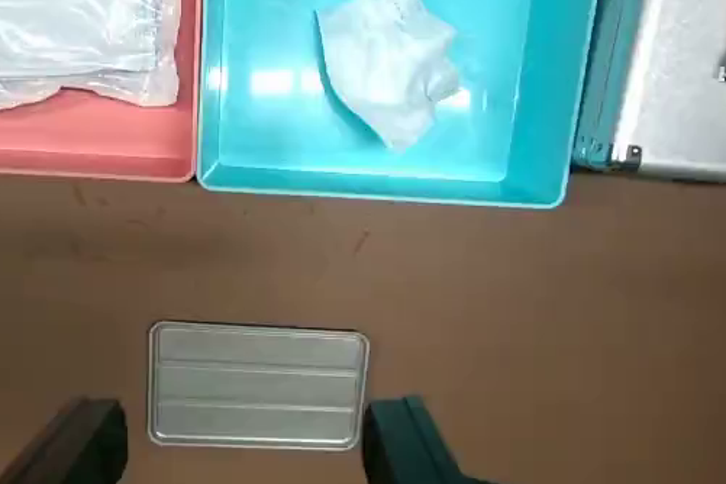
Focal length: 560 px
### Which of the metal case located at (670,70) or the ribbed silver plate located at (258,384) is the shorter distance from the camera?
Should be the metal case.

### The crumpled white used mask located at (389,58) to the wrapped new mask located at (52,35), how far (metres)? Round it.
Just about 0.31 meters.

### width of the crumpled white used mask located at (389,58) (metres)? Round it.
0.12 meters

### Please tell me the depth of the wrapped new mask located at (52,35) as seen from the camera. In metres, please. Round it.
Roughly 0.50 meters.

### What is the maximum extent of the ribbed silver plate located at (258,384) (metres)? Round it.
Around 0.24 meters long.

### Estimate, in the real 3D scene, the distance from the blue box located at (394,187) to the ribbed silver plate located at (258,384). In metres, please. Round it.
It comes to 0.26 meters.

